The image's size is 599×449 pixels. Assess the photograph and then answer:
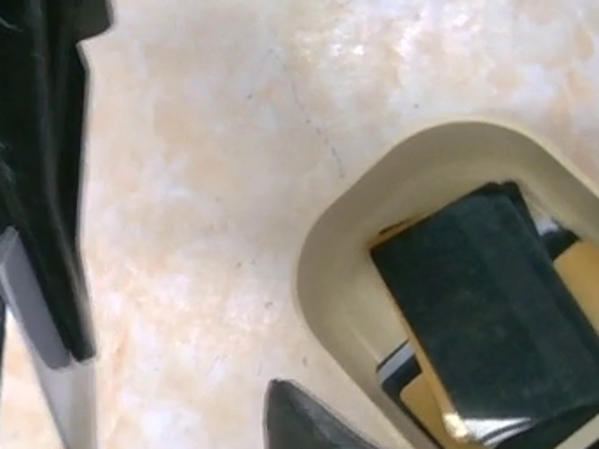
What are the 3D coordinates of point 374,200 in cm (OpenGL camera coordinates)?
(2.7, 0.9, -29.9)

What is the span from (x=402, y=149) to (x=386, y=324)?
2.78 inches

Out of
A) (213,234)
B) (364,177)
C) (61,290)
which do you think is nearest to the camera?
(61,290)

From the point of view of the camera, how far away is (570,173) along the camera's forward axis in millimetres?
276

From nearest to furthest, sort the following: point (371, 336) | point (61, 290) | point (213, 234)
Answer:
1. point (61, 290)
2. point (371, 336)
3. point (213, 234)

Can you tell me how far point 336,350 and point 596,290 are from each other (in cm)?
9.1

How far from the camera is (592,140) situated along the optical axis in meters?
0.31

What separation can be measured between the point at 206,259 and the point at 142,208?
41 millimetres

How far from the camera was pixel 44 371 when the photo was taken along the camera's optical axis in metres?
0.16

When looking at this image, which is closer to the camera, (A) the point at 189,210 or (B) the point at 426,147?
(B) the point at 426,147

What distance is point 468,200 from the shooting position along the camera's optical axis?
30.3 cm

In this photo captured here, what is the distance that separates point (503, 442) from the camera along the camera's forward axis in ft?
0.92

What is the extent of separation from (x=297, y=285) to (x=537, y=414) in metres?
0.09

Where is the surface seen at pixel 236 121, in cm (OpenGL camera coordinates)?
(-2.9, 4.6, -34.5)

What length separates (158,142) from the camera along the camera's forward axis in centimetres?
35.2

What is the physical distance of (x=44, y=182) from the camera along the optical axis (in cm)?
14.4

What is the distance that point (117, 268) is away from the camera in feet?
1.13

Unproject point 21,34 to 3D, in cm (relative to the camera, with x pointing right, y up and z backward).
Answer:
(-4.9, 3.4, -13.1)

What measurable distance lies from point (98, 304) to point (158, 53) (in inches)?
4.83

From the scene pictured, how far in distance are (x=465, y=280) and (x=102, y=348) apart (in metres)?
0.16

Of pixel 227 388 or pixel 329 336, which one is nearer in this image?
pixel 329 336

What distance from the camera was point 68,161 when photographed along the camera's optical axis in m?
0.18

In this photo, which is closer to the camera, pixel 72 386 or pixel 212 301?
pixel 72 386
